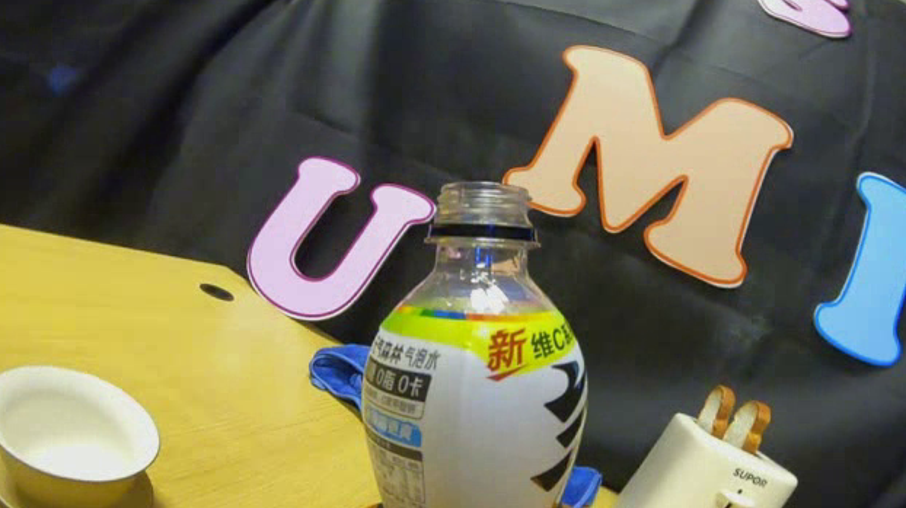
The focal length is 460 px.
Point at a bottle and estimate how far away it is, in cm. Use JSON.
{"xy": [475, 380], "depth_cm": 9.0}
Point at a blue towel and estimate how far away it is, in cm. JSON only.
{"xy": [338, 363], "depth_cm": 48.8}
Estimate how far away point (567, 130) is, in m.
0.616
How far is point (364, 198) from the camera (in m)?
0.693
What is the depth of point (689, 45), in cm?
56.9
